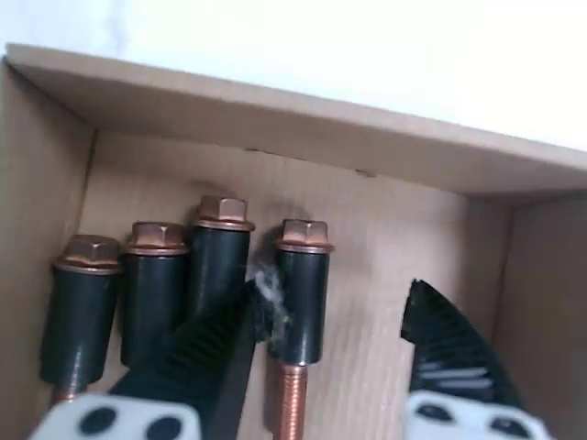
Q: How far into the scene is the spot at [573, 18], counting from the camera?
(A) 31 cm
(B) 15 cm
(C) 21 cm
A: (B)
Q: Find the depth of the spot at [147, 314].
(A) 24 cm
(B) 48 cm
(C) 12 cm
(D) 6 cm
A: (C)
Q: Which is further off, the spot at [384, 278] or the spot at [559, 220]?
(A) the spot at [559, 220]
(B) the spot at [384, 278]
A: (B)
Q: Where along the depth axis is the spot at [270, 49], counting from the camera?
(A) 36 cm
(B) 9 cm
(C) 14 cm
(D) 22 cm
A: (C)
